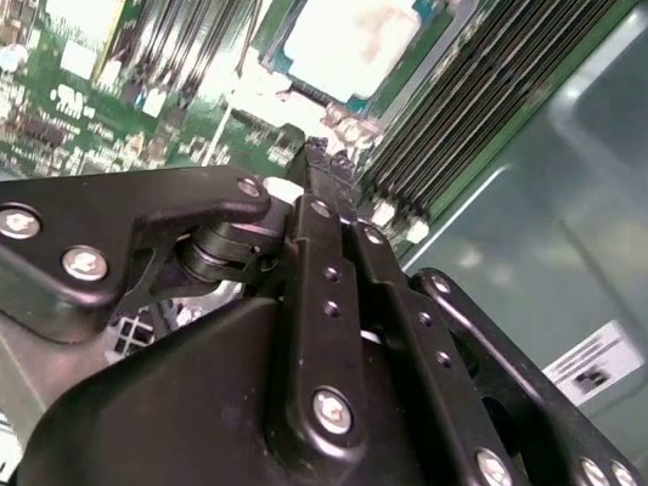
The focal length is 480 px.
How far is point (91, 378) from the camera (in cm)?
6.1
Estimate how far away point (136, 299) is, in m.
0.097
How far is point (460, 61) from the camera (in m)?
0.200
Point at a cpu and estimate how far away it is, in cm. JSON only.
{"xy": [359, 26], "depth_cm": 18.7}
